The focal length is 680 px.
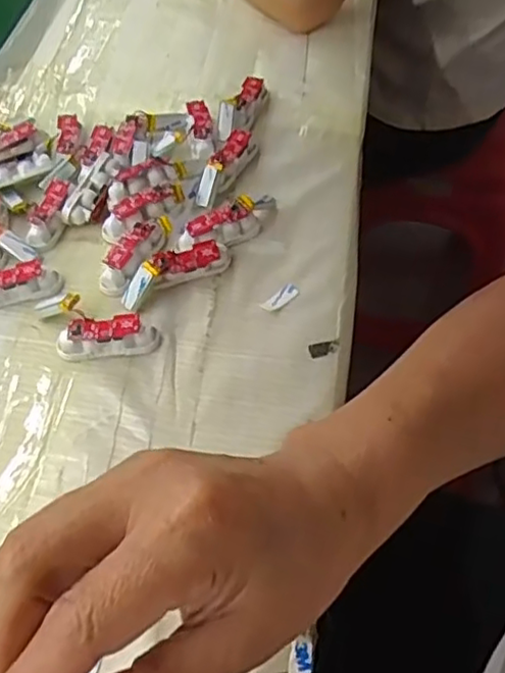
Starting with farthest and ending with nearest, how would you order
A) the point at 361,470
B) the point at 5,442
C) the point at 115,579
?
the point at 5,442, the point at 361,470, the point at 115,579

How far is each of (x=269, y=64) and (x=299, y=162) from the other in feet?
0.396

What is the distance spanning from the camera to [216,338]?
1.403ft

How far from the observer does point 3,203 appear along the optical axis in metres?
0.484

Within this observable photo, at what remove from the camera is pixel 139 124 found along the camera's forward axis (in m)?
0.522

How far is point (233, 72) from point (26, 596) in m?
0.499

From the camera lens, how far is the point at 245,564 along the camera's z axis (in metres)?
0.201

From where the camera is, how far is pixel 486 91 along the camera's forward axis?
0.821 m

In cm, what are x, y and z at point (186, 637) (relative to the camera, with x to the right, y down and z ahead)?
(-2.0, 9.0, 20.6)

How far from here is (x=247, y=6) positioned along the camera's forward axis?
2.137ft

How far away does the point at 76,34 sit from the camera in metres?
0.617

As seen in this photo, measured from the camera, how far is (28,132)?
509 mm

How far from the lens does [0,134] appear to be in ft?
1.678

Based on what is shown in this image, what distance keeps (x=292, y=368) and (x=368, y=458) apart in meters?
0.156

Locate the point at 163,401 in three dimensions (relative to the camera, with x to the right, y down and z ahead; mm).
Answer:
(-53, 38, 404)

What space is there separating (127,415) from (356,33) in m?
0.444

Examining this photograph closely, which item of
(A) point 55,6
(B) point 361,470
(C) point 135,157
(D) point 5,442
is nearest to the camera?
(B) point 361,470

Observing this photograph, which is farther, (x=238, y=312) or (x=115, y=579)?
(x=238, y=312)

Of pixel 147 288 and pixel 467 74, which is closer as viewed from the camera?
pixel 147 288

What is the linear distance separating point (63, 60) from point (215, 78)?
0.144 meters

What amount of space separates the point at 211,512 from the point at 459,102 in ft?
2.520

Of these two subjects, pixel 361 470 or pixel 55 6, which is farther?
pixel 55 6

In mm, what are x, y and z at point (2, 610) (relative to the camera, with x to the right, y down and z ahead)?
(-69, 76, 188)
